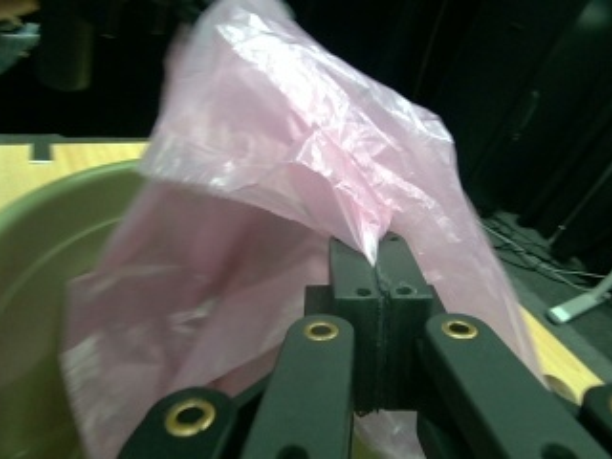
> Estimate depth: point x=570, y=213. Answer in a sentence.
Looking through the camera, point x=570, y=213 is about 78.1 inches away.
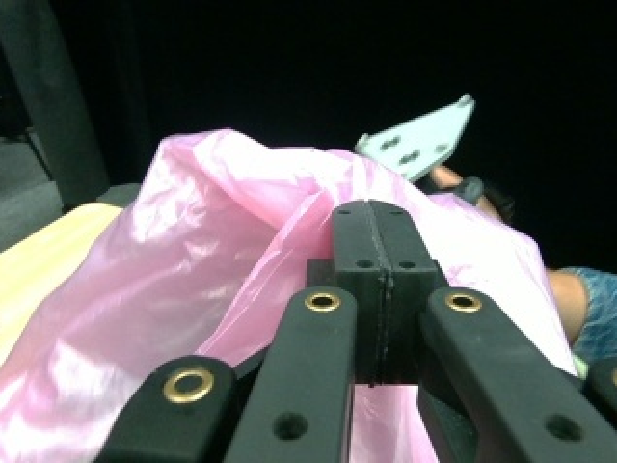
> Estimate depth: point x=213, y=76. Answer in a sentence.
Looking through the camera, point x=213, y=76 is about 44.5 inches away.
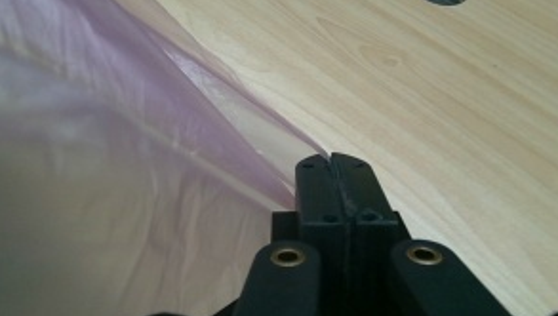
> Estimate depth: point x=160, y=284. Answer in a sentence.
Looking through the camera, point x=160, y=284 is about 8.4 inches away.
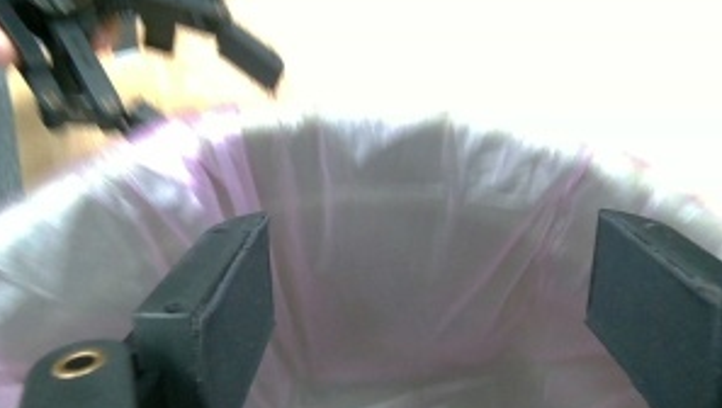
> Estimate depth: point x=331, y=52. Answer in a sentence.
Looking through the camera, point x=331, y=52 is about 17.2 inches away.
